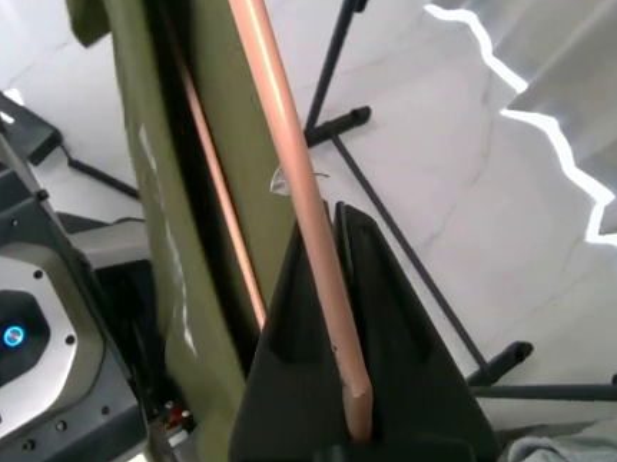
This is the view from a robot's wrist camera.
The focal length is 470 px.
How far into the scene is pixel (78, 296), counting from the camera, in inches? From the viewpoint of this photo, pixel (78, 296) is 14.6 in away.
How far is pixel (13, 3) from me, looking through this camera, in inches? The camera is separated from pixel (13, 3) by 46.0 in.
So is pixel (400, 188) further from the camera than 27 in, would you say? yes
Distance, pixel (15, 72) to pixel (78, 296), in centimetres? distance from pixel (15, 72) to pixel (78, 296) is roughly 101.2 cm
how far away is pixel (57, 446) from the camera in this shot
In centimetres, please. In this image, the depth of pixel (57, 446) is roughly 34.1 cm.
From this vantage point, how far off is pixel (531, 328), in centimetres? The range from the camera to pixel (531, 328) is 114.6 cm.
